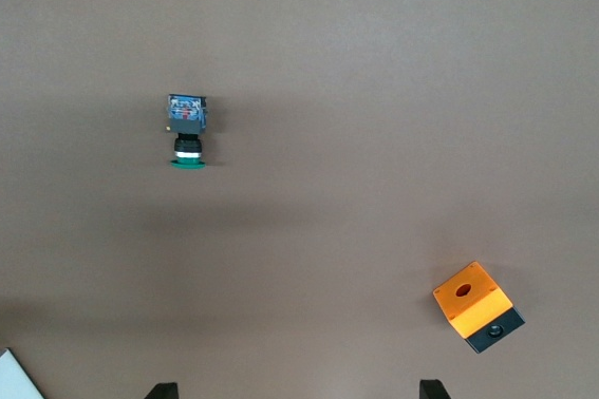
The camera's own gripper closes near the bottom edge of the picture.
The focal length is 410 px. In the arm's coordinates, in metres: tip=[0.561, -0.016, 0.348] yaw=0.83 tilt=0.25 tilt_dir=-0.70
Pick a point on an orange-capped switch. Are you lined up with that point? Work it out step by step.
Orange-capped switch: pixel (478, 308)
Going straight down, the gripper lands at: (310, 182)
Offset right in the picture ~ 0.194 m
Offset up in the picture ~ -0.138 m
Picture right, in the arm's axes = (cos(yaw), sin(yaw)) = (cos(0.83), sin(0.83)) = (0.675, 0.738)
Picture up, in the arm's axes = (-sin(yaw), cos(yaw)) = (-0.738, 0.675)
Move = offset right * picture right + offset up * picture up = 0.194 * (0.675, 0.738) + (-0.138) * (-0.738, 0.675) = (0.233, 0.050) m
Goal = tip + move = (0.561, -0.016) + (0.233, 0.050) = (0.794, 0.034) m
Length of the move = sqrt(0.233**2 + 0.050**2) = 0.238 m
Lined up (within 0.02 m)? 0.238 >= 0.02, so no
